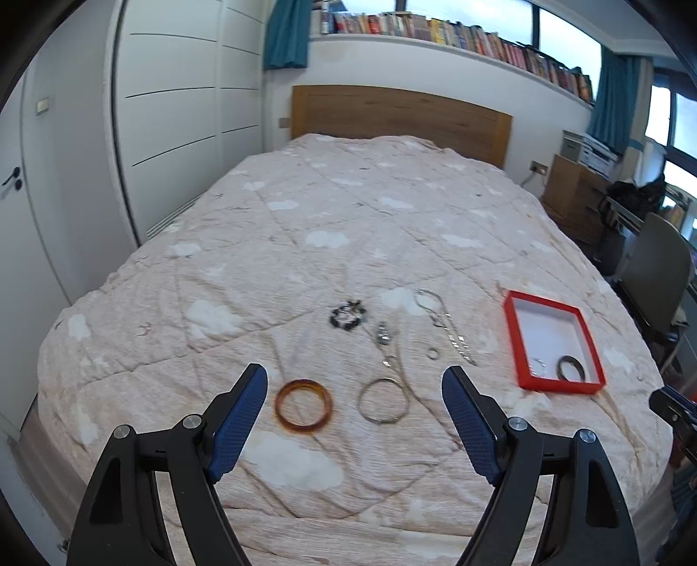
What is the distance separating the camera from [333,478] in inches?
9.98

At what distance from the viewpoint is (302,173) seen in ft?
3.357

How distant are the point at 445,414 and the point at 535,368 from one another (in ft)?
0.675

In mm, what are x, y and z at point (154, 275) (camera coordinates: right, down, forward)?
(-439, -46, 469)

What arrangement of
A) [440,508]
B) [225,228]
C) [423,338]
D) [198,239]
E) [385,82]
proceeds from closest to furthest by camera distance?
[440,508], [423,338], [198,239], [225,228], [385,82]

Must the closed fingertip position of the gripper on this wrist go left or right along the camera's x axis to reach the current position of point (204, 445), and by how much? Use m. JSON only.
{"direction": "left", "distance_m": 0.045}

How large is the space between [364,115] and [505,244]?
4.578 ft

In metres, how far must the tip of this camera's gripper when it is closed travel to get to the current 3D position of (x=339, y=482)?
0.213

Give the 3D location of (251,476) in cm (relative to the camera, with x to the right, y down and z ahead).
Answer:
(-11.9, 20.7, 24.1)

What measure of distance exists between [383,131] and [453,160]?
0.584 metres

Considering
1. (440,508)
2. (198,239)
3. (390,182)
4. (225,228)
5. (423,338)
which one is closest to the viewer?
(440,508)

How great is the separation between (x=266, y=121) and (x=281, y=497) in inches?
86.81

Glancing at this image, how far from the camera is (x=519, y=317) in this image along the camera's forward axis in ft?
1.547

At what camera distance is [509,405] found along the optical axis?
0.321m

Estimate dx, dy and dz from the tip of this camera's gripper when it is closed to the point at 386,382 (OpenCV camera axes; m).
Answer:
(0.045, 0.087, 0.232)

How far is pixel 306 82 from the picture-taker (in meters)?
1.448

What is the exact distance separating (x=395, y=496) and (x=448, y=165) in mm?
1453

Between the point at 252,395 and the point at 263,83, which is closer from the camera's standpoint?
the point at 252,395

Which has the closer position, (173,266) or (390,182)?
(173,266)

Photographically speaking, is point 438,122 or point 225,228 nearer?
point 225,228

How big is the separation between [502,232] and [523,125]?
1376 millimetres

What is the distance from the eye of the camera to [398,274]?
1.756ft

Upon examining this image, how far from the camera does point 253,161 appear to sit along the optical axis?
112.0 centimetres

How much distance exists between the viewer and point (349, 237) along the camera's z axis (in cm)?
63.5

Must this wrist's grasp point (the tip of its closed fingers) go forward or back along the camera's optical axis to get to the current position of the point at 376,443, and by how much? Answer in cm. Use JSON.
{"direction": "forward", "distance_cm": 16.7}

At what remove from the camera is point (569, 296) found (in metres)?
0.538

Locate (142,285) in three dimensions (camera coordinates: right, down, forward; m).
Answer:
(-0.460, -0.024, 0.447)
